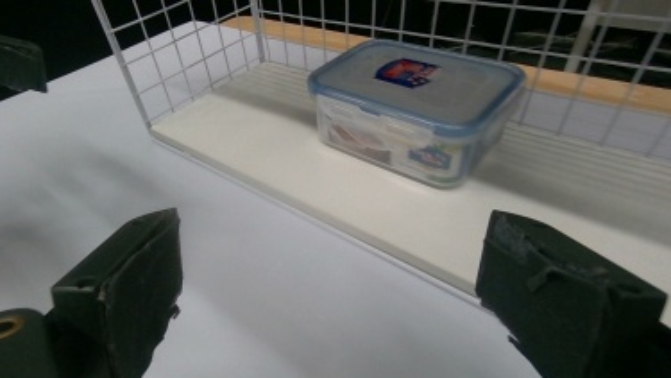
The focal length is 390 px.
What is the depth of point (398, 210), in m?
0.24
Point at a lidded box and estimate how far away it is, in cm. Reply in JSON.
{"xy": [414, 106], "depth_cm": 22.6}
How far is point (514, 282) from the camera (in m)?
0.08
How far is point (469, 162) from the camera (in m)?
0.23
